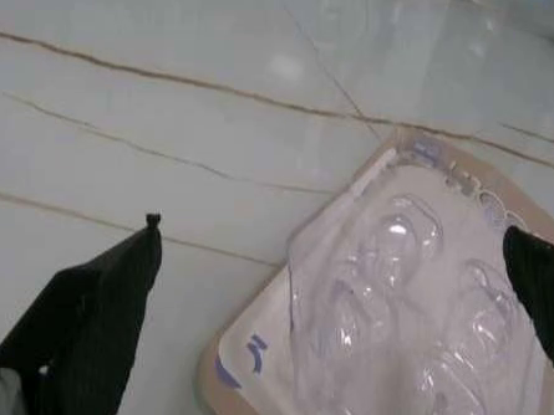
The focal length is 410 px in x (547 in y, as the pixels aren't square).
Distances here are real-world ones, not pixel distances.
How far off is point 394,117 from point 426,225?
0.263 feet

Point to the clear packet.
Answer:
(418, 346)

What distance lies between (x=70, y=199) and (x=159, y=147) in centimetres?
4.7

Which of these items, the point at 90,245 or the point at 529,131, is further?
the point at 529,131

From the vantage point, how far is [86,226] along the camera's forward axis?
167 mm

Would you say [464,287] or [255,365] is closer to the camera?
[255,365]

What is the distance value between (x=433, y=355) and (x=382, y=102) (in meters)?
0.153

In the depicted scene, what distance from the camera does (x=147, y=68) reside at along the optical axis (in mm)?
245

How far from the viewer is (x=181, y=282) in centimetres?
15.9

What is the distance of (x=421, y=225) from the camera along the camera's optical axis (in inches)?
8.13

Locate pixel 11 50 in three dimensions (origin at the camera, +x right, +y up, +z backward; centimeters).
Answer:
(-14.8, 6.5, -23.0)

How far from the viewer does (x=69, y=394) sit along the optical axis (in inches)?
2.69

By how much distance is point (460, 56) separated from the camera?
1.173 feet

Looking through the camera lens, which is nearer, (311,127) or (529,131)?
(311,127)

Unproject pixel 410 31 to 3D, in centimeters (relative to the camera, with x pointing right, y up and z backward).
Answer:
(12.0, 11.9, -36.6)

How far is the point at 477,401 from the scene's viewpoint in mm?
150

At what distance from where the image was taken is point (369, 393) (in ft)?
0.475

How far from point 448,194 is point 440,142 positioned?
4.1 centimetres
